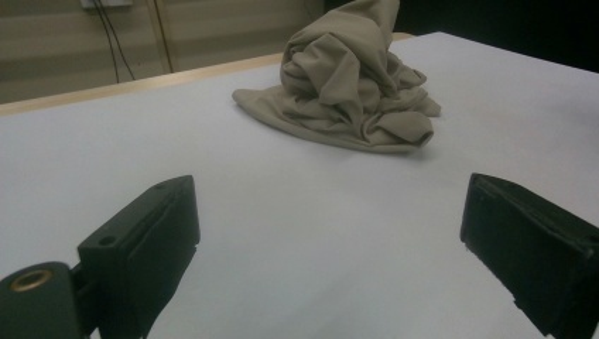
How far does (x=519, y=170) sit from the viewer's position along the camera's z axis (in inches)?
10.82

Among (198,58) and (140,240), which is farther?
(198,58)

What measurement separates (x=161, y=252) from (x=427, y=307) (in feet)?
0.511

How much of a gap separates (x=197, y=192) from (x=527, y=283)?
0.222 m

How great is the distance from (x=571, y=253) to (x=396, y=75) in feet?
0.963

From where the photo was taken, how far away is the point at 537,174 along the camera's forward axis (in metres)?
0.270

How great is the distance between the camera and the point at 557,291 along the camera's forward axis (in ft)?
0.211

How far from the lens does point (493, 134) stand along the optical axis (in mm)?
323

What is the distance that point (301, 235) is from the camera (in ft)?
0.699

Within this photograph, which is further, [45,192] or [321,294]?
[45,192]

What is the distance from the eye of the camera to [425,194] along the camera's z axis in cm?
24.8

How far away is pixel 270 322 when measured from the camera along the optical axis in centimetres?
16.5

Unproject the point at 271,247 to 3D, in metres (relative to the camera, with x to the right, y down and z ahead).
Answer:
(-0.018, 0.052, 0.204)

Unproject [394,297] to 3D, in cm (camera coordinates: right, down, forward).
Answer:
(5.5, 7.4, 17.7)

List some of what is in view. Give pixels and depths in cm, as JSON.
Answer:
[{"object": "cloth", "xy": [345, 81], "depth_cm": 27.0}]

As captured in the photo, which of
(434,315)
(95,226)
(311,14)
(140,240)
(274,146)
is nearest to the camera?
(140,240)

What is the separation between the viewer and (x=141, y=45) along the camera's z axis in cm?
132.8

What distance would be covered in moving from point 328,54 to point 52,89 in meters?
1.388
